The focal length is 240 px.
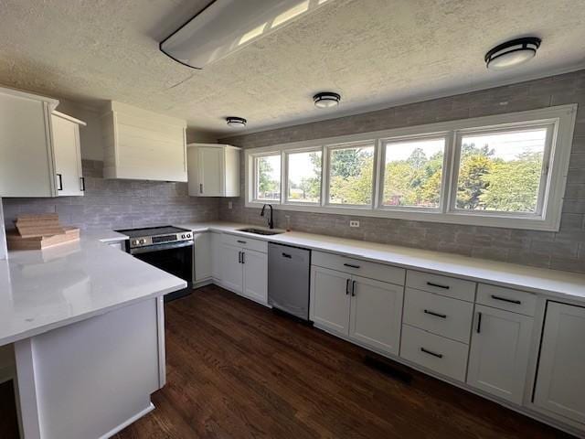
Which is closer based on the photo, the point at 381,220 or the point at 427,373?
the point at 427,373

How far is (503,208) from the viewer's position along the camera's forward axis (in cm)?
209

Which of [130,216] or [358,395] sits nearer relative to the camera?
[358,395]

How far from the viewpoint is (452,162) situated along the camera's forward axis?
228 cm

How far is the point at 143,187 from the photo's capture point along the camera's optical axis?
3422 mm

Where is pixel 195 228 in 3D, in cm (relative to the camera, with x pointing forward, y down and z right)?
(344, 12, -139)

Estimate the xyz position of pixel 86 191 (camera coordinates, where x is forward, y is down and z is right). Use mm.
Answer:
(2928, -338, -2496)

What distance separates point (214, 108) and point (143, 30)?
137cm

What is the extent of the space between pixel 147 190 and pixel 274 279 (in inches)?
89.0

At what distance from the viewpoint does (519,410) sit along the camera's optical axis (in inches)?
64.3

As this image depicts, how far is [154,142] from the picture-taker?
3.02 meters

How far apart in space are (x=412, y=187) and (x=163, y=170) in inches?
119

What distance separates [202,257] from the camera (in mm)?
3484

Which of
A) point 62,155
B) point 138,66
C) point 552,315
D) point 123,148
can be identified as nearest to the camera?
point 552,315

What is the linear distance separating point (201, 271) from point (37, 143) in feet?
7.17

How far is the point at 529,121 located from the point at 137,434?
11.5ft

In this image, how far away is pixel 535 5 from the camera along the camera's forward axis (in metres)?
1.16

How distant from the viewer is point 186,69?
188 centimetres

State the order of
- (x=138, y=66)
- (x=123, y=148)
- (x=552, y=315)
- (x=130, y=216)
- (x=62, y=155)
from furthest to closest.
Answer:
(x=130, y=216) → (x=123, y=148) → (x=62, y=155) → (x=138, y=66) → (x=552, y=315)

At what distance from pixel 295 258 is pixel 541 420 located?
2.10m

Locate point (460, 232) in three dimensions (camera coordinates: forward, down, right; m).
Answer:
(2.25, 0.12, 1.56)

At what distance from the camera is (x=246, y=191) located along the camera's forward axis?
3.97 meters

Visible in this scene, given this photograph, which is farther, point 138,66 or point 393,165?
point 393,165
